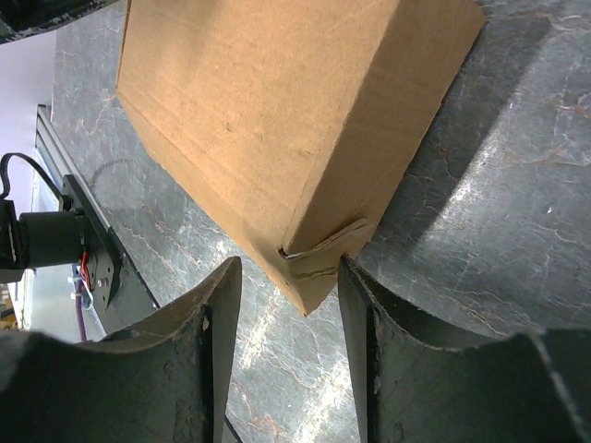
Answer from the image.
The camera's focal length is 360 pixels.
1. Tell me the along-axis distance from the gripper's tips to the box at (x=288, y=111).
approximately 2.1 centimetres
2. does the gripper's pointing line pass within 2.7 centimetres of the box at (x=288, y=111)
no
